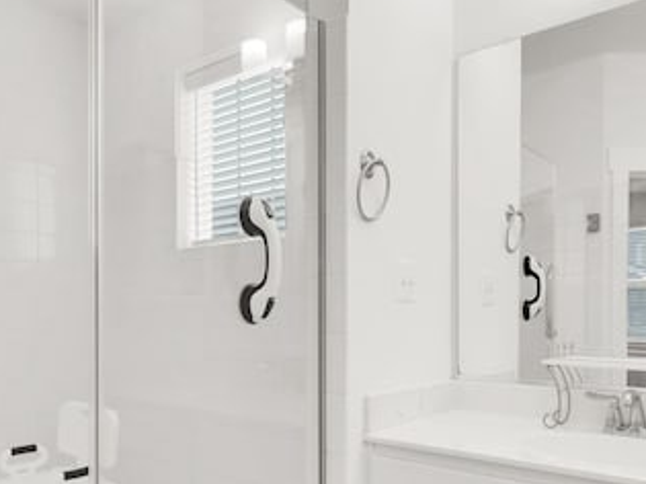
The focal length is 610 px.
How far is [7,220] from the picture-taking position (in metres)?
2.75

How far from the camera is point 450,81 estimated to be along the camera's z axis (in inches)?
84.7

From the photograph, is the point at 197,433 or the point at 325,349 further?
the point at 325,349

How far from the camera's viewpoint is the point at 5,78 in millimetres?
2808

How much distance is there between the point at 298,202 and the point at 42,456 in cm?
174

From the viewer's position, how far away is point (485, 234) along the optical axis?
207 centimetres

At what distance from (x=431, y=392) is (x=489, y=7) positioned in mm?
1234

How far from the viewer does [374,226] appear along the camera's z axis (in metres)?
1.72

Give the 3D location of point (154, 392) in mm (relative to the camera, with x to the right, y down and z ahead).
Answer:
(-350, 313, 1199)

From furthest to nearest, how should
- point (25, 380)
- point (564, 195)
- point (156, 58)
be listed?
point (25, 380) > point (564, 195) > point (156, 58)

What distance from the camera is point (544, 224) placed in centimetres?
199

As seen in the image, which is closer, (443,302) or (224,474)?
(224,474)

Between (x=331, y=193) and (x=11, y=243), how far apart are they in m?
1.89

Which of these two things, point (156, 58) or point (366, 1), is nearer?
point (156, 58)

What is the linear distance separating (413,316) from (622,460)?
624 mm

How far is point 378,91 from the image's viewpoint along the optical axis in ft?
5.86

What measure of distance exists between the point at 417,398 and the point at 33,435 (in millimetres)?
1985

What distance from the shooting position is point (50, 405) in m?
2.81

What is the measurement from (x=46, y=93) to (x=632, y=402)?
278 cm

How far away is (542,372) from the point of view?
75.6 inches

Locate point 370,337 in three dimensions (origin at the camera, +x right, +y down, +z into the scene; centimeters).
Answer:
(12, 26, 168)

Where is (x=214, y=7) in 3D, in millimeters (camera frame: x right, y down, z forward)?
(-254, -524, 1411)

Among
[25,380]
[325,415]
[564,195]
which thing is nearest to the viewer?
[325,415]
